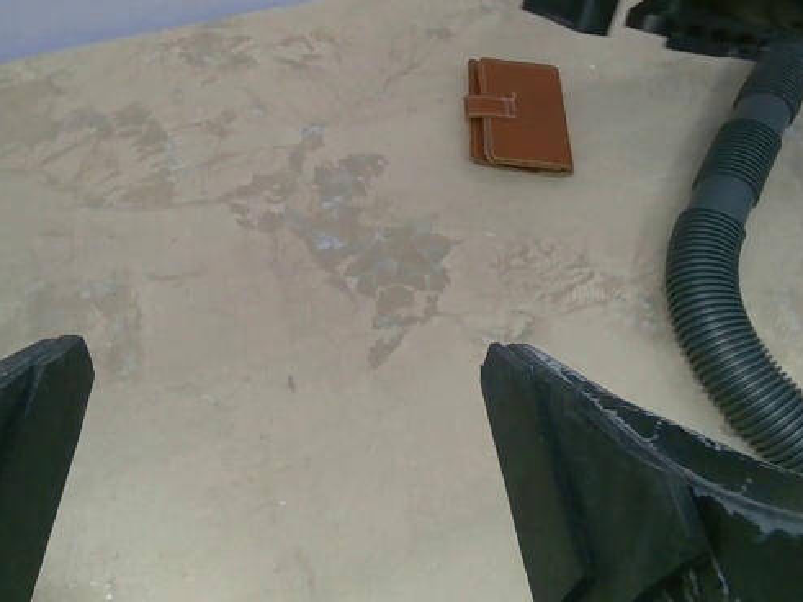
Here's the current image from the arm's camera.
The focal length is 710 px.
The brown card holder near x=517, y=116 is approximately 8.1 centimetres in width.
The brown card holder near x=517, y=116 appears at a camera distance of 55.9 centimetres.
